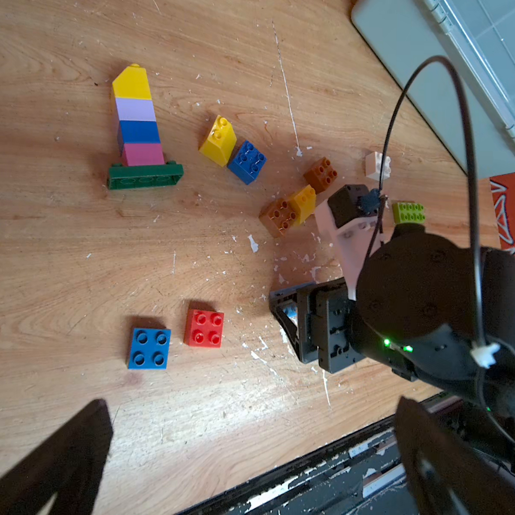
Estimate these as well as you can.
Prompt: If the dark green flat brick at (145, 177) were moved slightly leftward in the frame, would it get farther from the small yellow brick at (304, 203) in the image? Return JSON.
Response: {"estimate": "yes"}

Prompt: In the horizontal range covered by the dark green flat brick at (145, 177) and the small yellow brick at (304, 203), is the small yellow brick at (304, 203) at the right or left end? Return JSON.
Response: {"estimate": "right"}

